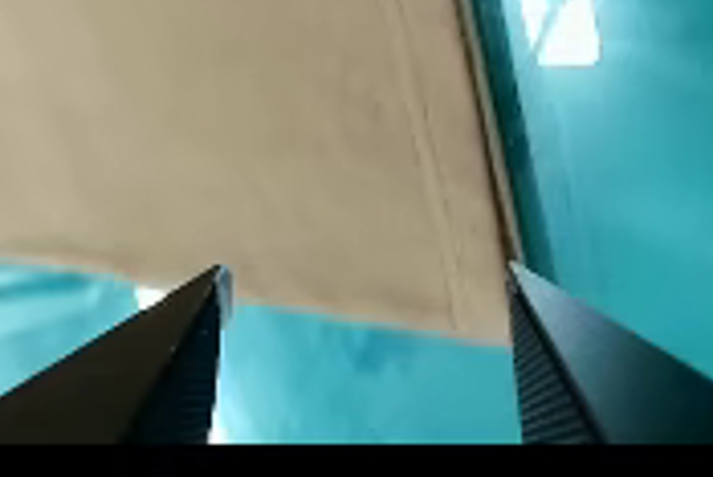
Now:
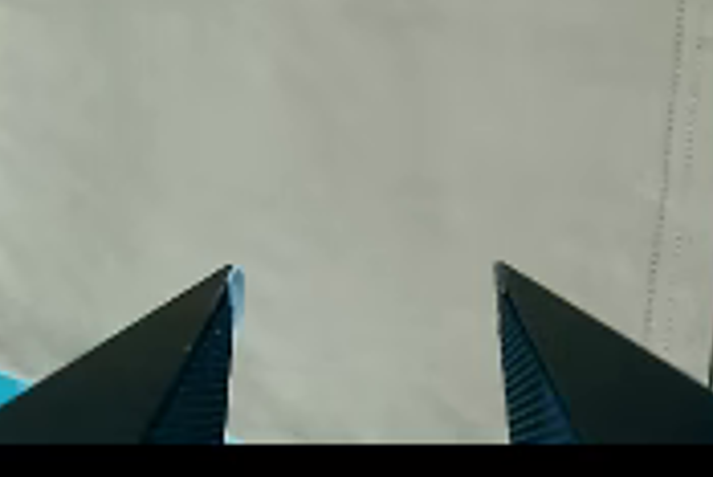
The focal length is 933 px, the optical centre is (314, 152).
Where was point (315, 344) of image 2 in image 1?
[193, 130]
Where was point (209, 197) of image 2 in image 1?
out of view
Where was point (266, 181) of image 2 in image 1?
out of view
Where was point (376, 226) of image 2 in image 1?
out of view
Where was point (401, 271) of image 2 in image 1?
[252, 12]
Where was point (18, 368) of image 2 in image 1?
out of view
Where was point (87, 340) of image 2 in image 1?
out of view
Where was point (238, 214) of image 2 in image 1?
out of view
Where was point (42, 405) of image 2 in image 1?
on the gripper
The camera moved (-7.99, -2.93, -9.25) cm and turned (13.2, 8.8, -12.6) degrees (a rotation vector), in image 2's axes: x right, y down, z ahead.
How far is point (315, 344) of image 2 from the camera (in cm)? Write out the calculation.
Match in image 1: (193, 130)
Lens distortion: small
With the camera's turn undone = (193, 130) rotated by (-13.2, -8.8, 12.6) degrees = (24, 305)
Disparity in x = 24 - 315 = -291 px
Pixels from centre = 24 - 314 = -290 px
Depth = (focal length · move right - pixels from centre · move ahead) / disparity = (933 · (-7.99) - (-290) · (-9.25)) / (-291) = (-7454.67 - 2682.5) / (-291) = -10137.17 / (-291) = 34.8 cm
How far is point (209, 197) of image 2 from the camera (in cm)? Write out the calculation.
Match in image 1: out of view, so can't triangulate
Estimated depth ≈ 36.2 cm
